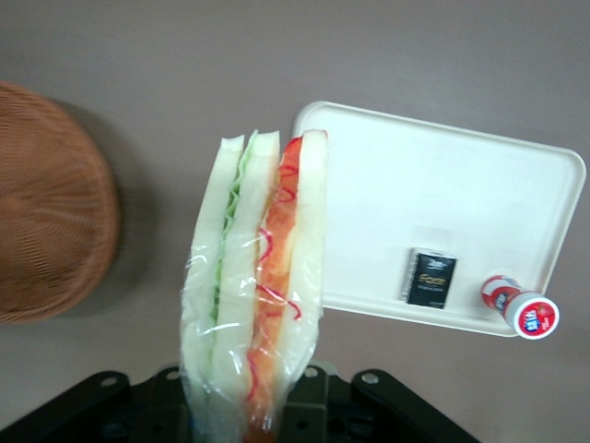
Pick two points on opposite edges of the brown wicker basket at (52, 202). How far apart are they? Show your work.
Real size ≈ 24.8 cm
Opposite edges: (61, 107), (61, 311)
Apparent size = 311 − 107 = 204 px
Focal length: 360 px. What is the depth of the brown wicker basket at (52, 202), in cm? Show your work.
Distance from the camera = focal length × real size ÷ apparent size = 360 × 24.8 ÷ 204 = 43.8 cm
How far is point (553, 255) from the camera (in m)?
0.484
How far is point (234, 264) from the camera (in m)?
0.110
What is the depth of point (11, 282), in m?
0.482
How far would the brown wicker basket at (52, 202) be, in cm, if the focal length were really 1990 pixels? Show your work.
Distance from the camera = focal length × real size ÷ apparent size = 1990 × 24.8 ÷ 204 = 241.9 cm
